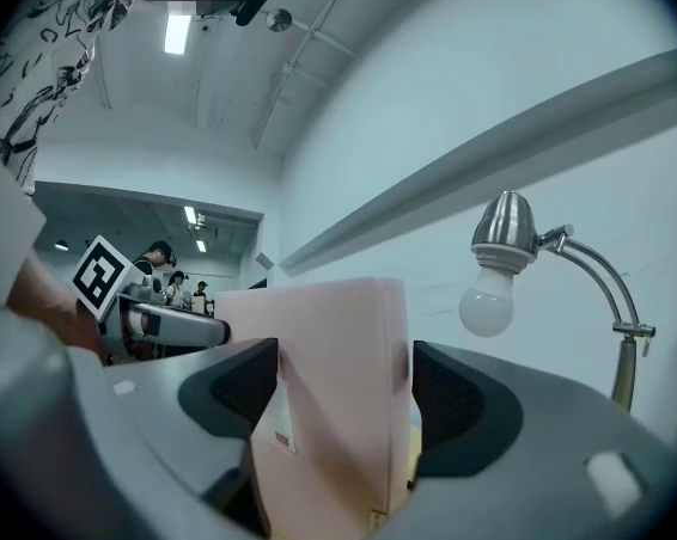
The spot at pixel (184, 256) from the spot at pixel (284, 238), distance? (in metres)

I get 4.989 metres.

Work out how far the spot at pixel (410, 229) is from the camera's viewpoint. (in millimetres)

The depth is 763 millimetres.

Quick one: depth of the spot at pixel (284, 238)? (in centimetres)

Roughly 184.4 centimetres from the viewpoint.

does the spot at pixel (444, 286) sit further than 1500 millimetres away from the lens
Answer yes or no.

No

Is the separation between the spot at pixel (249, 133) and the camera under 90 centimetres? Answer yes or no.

No

